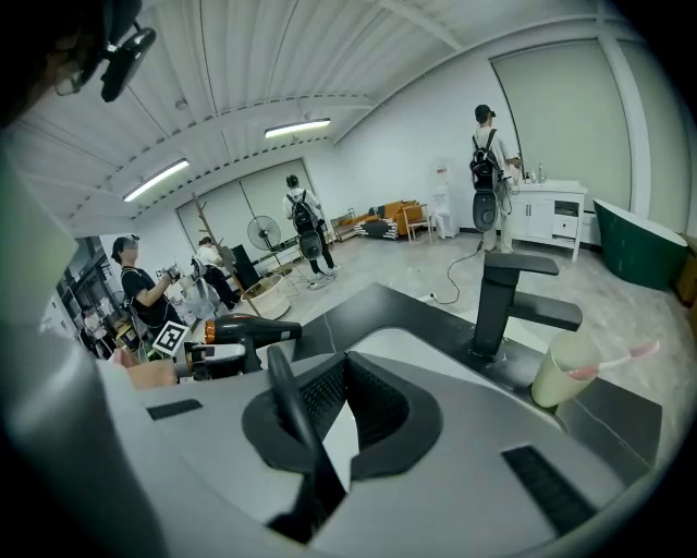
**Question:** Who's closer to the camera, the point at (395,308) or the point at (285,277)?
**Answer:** the point at (395,308)

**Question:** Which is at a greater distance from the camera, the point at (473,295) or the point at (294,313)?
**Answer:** the point at (294,313)

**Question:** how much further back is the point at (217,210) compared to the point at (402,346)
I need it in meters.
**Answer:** 2.84 metres

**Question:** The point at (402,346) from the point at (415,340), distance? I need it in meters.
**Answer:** 0.03 metres

